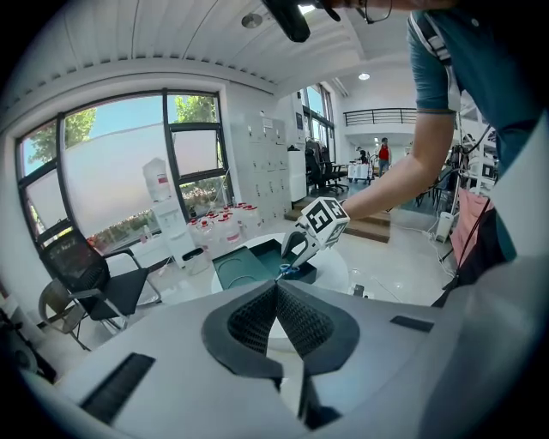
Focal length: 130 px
Compute the depth of the spot at (290, 211) in camera coordinates. Use a full sentence.
The z-distance from the camera to the spot at (290, 211) is 10.1 ft.
How far back from the lens is the spot at (226, 239)? Use a full sentence.
The distance between the lens and the spot at (226, 239) is 6.0 ft.
What's the depth of the spot at (235, 261) in this frame? Use a full sentence.
The estimated depth of the spot at (235, 261) from the camera is 1.5 ft.
Distance of the spot at (352, 141) from the lens? Use a full sentence.
Along the camera's viewing axis, the spot at (352, 141) is 25.3 ft out.
How far is the spot at (235, 261) to the spot at (193, 147)? Use a full sentence.
A straight line from the spot at (235, 261) to the spot at (193, 147) would be 8.4 ft long.
What's the range from the camera to the spot at (183, 270)? Use a full sentence.
From the lens, the spot at (183, 270) is about 5.2 ft away.
Find the distance between the spot at (341, 156) and the camera. Use a full sentence.
From the viewpoint of this photo, the spot at (341, 156) is 22.8 ft away.
